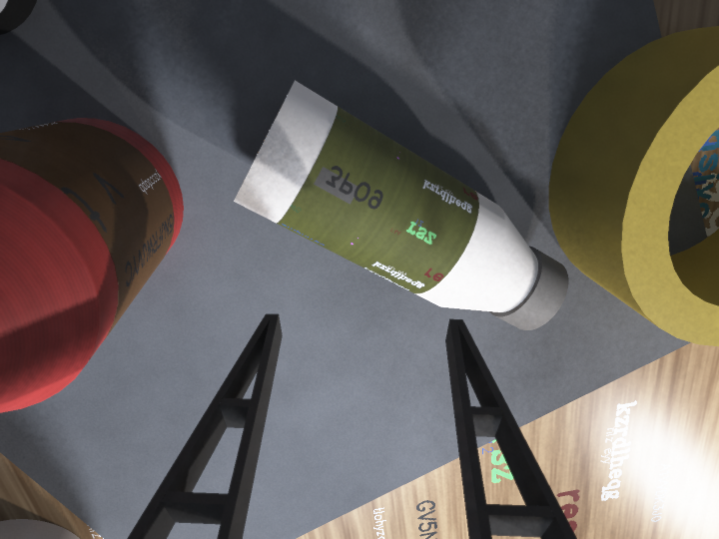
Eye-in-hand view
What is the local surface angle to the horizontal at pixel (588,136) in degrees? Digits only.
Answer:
90
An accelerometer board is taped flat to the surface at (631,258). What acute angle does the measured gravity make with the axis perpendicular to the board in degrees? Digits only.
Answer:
0
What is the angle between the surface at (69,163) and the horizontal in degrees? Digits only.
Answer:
90
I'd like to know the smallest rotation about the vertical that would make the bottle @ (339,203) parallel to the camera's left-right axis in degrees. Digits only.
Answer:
31
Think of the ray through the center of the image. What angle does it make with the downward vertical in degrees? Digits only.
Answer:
24
